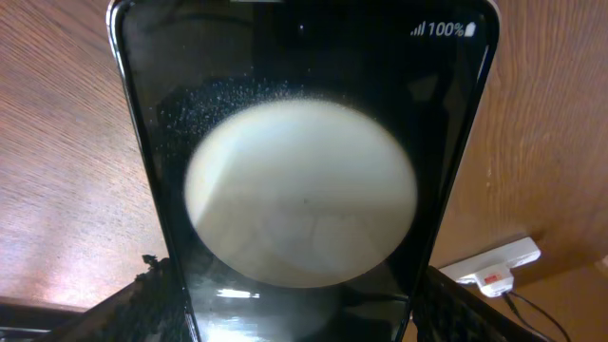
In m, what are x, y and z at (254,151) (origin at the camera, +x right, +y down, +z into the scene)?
(-0.012, -0.005, 0.072)

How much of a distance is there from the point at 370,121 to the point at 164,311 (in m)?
0.074

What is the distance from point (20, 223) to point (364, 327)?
10.45 inches

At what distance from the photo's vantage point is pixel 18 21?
5.16 inches

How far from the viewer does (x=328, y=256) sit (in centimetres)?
8.6

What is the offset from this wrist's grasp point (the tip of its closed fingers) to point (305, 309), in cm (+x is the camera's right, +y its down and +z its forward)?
(0.1, 1.0, 0.2)

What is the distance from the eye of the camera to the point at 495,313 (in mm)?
65

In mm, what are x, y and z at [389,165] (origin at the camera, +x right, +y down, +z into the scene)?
(20, -1, 73)

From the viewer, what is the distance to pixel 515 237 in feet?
1.552

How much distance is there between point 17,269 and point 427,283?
35.2 centimetres

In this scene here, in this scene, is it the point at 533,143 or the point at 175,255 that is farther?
the point at 533,143

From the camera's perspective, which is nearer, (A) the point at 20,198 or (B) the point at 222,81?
(B) the point at 222,81

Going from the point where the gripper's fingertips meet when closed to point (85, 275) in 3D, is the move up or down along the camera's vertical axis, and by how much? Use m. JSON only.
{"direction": "down", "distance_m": 0.071}

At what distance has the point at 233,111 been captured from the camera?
0.067m

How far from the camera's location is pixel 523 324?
749 mm

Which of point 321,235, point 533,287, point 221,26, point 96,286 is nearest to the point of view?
point 221,26

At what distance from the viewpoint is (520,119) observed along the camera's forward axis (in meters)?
0.250

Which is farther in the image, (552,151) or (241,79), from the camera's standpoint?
(552,151)

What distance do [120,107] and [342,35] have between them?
0.515ft

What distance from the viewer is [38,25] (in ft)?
0.437

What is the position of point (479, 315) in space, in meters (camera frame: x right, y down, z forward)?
(0.036, 0.030, 0.063)

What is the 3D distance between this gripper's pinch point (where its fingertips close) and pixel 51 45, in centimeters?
15.4

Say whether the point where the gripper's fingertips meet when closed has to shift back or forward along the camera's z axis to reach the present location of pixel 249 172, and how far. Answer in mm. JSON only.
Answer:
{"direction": "back", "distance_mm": 21}

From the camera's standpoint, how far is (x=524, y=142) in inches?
10.93

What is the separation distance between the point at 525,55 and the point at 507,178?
16.2 centimetres

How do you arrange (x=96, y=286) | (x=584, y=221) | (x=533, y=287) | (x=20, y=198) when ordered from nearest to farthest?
(x=20, y=198) → (x=96, y=286) → (x=584, y=221) → (x=533, y=287)
